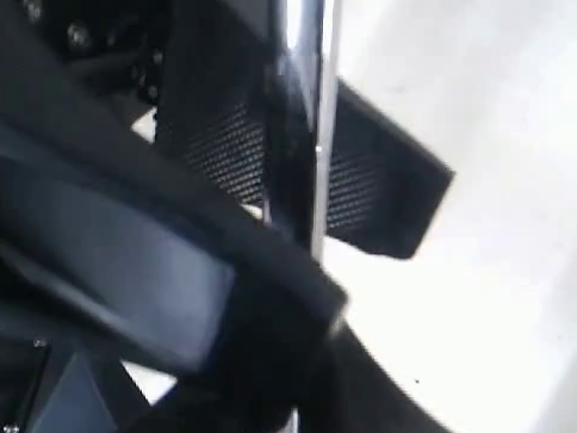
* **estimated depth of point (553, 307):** 7 inches
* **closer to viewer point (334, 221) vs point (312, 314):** point (312, 314)
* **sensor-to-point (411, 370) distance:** 9 inches
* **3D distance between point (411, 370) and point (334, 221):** 5 inches
